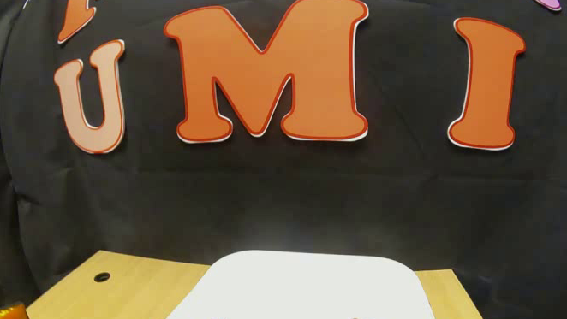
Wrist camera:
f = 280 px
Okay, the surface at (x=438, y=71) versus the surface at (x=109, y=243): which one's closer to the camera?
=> surface at (x=438, y=71)
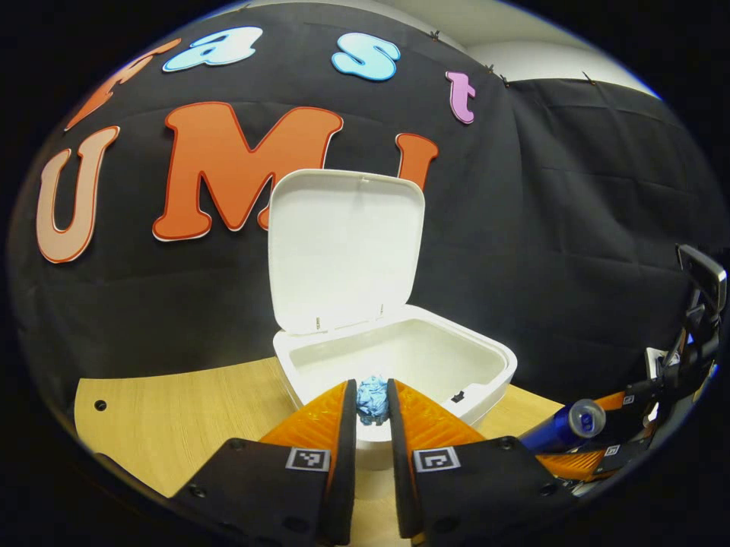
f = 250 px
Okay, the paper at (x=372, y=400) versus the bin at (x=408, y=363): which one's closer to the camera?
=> paper
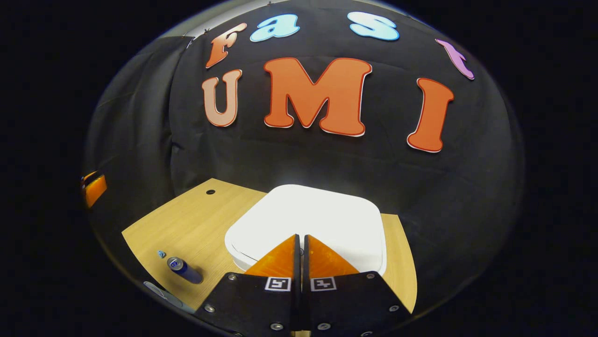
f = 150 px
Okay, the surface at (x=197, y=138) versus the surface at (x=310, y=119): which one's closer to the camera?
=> surface at (x=310, y=119)
